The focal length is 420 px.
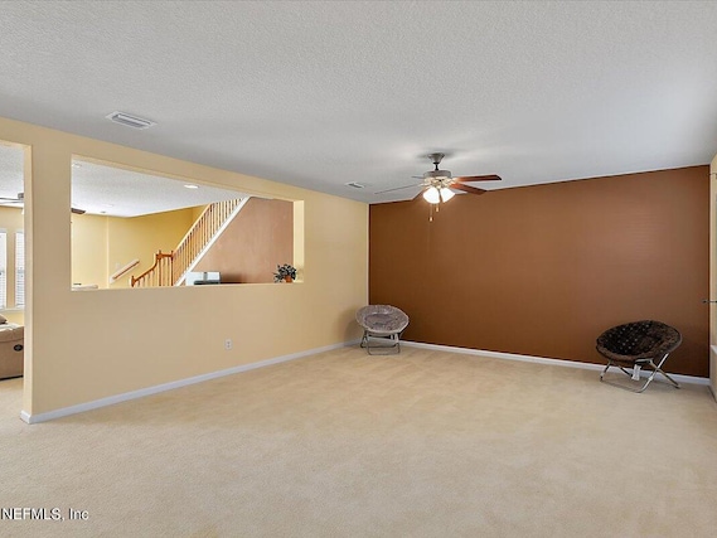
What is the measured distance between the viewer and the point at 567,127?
345 centimetres

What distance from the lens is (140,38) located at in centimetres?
212

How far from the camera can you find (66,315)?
12.0 ft

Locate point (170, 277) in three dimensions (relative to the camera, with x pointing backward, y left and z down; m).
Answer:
(-9.32, 4.18, 0.20)

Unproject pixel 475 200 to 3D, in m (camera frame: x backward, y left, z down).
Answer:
(-6.26, -1.74, -1.01)

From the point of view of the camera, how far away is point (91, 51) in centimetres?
223

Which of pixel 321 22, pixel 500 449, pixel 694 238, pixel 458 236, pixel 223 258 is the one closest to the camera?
pixel 321 22

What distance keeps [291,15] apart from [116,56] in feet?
3.52

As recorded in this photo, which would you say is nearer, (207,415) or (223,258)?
(207,415)

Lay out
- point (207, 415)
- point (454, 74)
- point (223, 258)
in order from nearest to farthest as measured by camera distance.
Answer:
point (454, 74) → point (207, 415) → point (223, 258)

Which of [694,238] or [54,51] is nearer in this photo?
[54,51]

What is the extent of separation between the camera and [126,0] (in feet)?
5.97

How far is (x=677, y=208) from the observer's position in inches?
191

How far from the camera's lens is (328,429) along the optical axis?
3.34 metres

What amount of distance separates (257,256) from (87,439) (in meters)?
4.58

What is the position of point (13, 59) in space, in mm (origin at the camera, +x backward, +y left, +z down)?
(-2320, 1920, -1163)

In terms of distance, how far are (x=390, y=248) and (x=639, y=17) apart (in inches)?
210

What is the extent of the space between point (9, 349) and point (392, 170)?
4.81 m

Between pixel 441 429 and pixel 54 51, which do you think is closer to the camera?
pixel 54 51

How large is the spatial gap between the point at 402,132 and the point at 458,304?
3495mm

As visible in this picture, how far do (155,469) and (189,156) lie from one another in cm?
303

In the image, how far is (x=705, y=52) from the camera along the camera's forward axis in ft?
7.34

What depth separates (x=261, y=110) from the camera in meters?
3.08
